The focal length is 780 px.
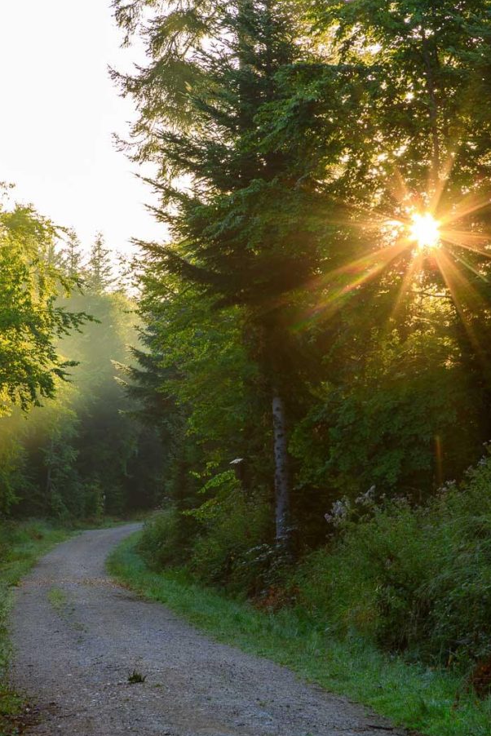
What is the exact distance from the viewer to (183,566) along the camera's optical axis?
24943 millimetres

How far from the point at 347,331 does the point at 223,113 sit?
6.64 m

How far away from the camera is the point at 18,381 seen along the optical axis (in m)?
21.8

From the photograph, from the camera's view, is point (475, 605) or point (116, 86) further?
point (116, 86)

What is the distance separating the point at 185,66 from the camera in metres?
25.6

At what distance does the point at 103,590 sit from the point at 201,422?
5.06 metres

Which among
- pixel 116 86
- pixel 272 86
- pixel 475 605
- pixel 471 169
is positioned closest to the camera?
pixel 475 605

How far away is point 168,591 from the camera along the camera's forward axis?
64.7 feet

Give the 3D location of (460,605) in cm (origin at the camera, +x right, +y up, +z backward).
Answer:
(268, -296, -969)

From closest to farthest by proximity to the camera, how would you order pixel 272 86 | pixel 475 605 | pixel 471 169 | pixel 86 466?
pixel 475 605
pixel 471 169
pixel 272 86
pixel 86 466

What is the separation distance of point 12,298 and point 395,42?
38.0 feet

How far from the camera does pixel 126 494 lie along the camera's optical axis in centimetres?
6720

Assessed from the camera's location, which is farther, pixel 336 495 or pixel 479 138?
pixel 336 495

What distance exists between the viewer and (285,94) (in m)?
16.1

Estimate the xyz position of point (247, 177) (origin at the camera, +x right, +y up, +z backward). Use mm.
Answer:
(47, 4313, -17864)

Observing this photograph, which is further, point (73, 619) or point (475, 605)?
point (73, 619)

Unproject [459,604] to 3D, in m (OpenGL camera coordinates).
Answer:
(2.68, -2.95, -9.70)

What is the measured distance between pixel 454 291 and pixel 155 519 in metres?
24.2

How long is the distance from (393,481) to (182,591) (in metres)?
7.78

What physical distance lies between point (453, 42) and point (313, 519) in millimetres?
10516

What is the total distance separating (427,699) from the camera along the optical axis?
8.11 m

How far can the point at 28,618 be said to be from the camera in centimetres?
1510

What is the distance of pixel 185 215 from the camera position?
18.0 m
